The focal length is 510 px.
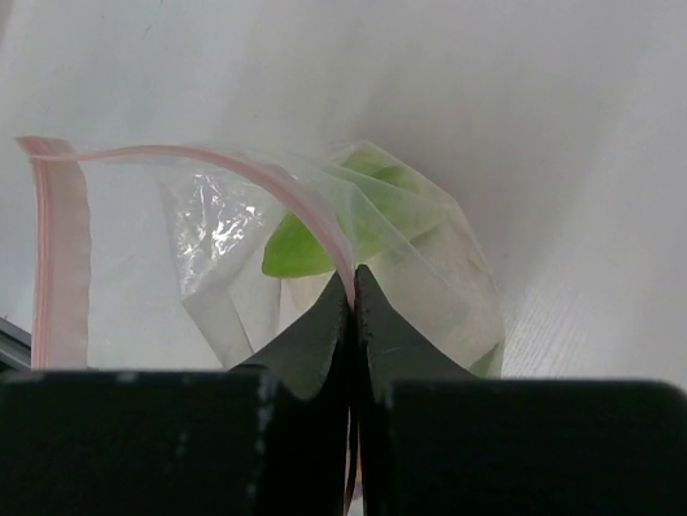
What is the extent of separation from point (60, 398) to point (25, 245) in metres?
0.52

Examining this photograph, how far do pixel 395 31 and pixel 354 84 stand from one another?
53 mm

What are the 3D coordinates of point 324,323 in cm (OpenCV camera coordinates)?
(-0.4, 1.3, 10.5)

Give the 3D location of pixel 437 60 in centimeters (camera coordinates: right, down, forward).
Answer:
(7.5, -15.7, 39.6)

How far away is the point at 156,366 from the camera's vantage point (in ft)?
1.50

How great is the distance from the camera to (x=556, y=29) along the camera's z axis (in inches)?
14.91

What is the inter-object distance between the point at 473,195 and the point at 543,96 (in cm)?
9.2

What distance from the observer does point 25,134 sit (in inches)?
18.49

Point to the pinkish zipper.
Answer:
[55,244]

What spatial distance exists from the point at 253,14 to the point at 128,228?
0.707 feet

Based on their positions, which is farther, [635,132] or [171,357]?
[171,357]

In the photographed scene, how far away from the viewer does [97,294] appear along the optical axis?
46.4 centimetres

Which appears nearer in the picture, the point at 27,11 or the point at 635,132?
the point at 635,132

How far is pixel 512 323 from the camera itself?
1.296 ft

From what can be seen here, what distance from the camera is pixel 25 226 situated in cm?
47.5

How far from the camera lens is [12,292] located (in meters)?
0.48

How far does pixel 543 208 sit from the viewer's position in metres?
0.39
